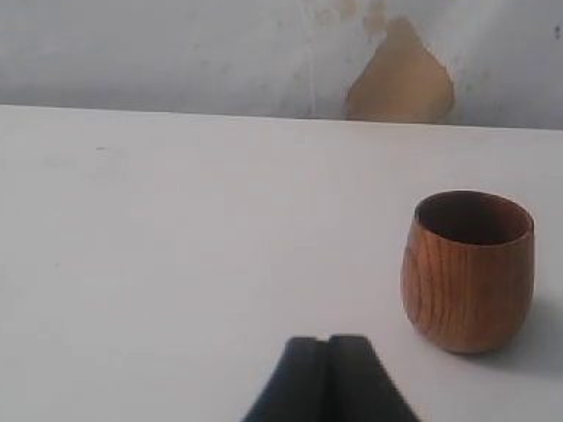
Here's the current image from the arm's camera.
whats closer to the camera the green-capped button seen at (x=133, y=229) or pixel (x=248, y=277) green-capped button not found
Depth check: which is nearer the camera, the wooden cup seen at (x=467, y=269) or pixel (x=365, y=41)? wooden cup seen at (x=467, y=269)
